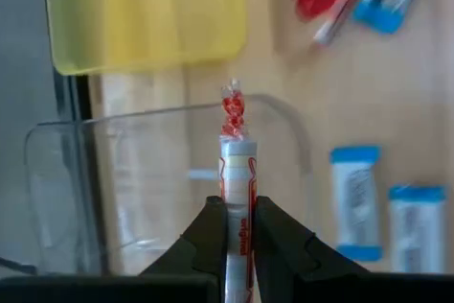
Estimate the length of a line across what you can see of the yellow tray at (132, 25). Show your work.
True span ≈ 19.2 cm
Opposite edges: (50, 27), (245, 27)
Apparent span = 245 - 50 = 195 px
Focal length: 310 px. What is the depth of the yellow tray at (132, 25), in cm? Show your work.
Distance = focal length · true span / apparent span = 310 · 19.2 / 195 = 30.5 cm
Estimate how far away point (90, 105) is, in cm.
38.0
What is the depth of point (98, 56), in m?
0.36
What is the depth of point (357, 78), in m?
0.24
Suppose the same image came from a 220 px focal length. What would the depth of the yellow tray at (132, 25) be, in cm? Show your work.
Distance = focal length · true span / apparent span = 220 · 19.2 / 195 = 21.7 cm
